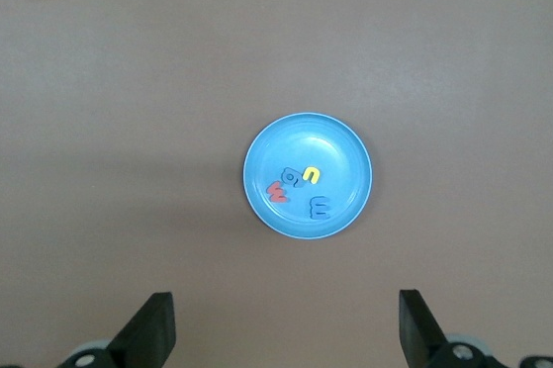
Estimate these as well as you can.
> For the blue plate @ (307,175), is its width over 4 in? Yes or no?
Yes.
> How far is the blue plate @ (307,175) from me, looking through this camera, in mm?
607 mm.
